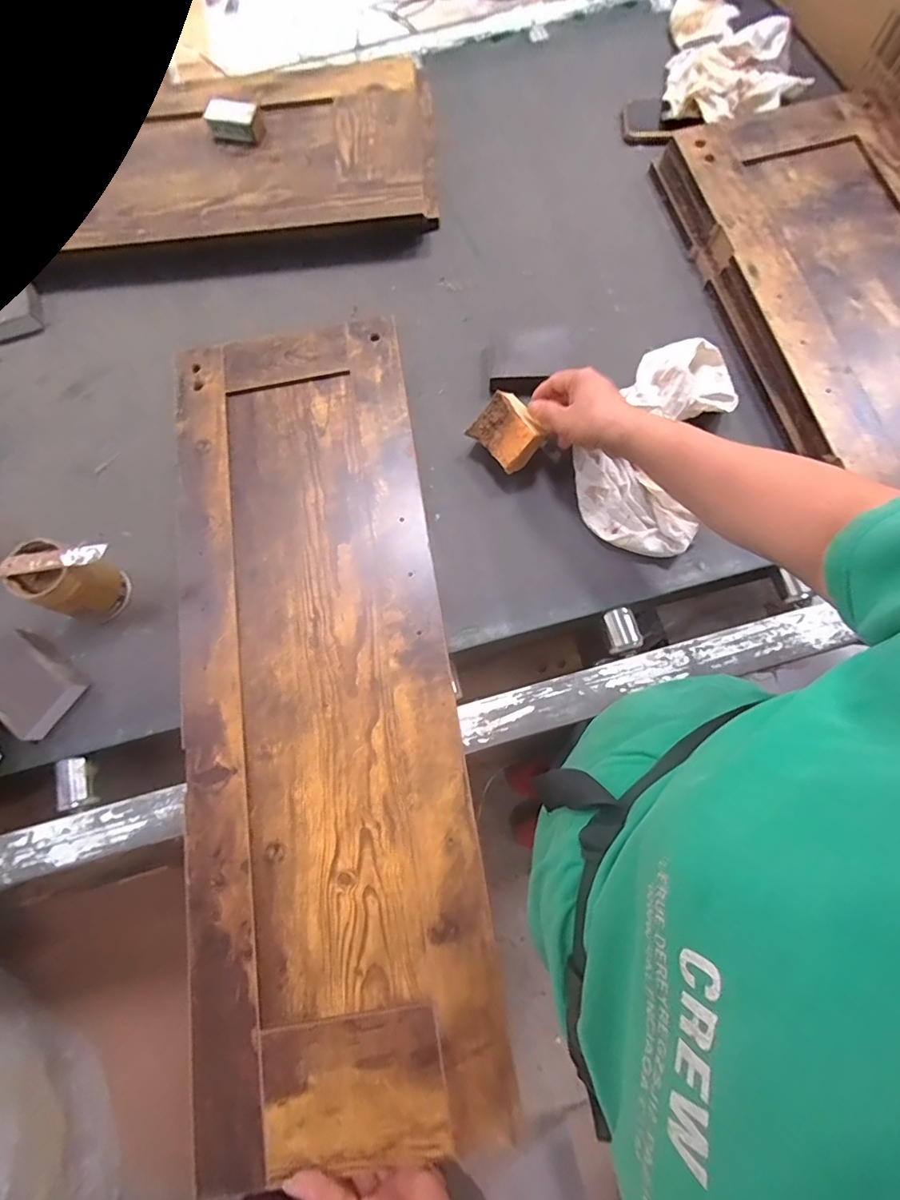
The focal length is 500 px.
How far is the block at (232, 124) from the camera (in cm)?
65.3
